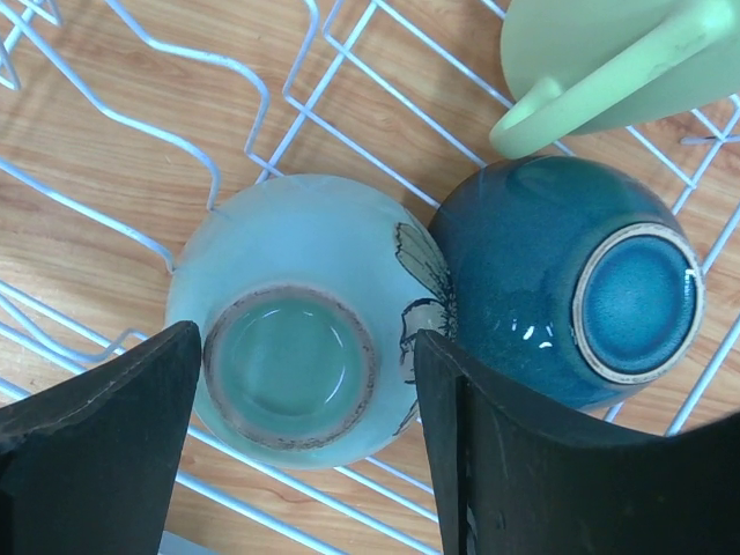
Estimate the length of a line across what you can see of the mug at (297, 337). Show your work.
Physical size ≈ 10.3 cm
Endpoints: (243, 454), (367, 186)
Size in pixels = √((367 - 243)² + (454 - 186)²) = 295 px
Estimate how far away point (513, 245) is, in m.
0.195
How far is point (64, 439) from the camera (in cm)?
7.4
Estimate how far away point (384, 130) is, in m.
0.249
